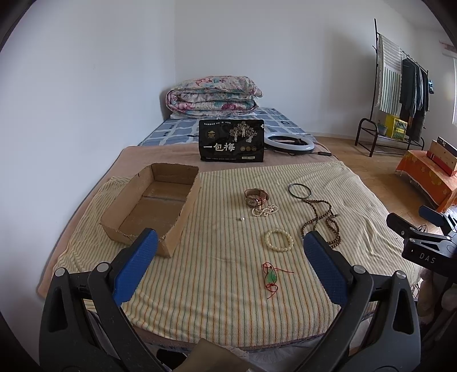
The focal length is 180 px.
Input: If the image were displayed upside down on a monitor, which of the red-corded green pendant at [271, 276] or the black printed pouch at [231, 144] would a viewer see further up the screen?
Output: the red-corded green pendant
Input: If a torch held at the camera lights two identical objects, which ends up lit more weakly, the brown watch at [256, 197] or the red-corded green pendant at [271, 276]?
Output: the brown watch
